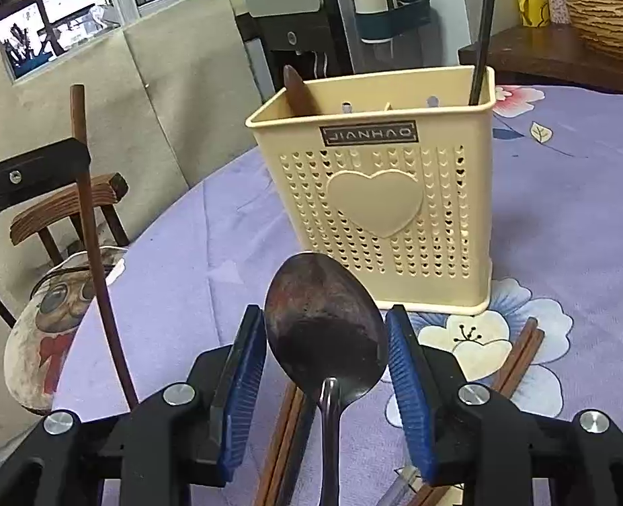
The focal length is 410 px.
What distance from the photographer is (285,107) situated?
267 millimetres

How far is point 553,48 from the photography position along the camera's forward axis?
0.680 metres

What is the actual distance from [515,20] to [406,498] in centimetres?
112.6

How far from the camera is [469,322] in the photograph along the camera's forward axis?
270 millimetres

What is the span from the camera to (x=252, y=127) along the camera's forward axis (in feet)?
0.760

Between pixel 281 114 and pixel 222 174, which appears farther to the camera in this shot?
pixel 222 174

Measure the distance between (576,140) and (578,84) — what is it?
1.170 ft

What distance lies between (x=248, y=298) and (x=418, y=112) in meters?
0.219

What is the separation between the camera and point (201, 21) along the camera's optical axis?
3.053 ft

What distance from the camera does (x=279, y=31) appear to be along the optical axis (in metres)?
0.919

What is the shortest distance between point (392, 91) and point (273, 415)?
226 millimetres

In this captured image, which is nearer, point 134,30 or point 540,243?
point 540,243

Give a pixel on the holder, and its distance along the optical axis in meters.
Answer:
(378,206), 0.240 meters

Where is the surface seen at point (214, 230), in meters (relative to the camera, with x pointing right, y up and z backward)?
(-0.107, 0.024, -0.446)

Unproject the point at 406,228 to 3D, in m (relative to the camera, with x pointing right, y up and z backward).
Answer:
(0.058, 0.015, -0.246)

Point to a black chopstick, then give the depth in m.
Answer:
(485, 11), 0.202 m

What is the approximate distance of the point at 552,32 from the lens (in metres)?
0.771

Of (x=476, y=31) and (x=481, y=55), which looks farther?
(x=476, y=31)

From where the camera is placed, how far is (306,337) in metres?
0.117
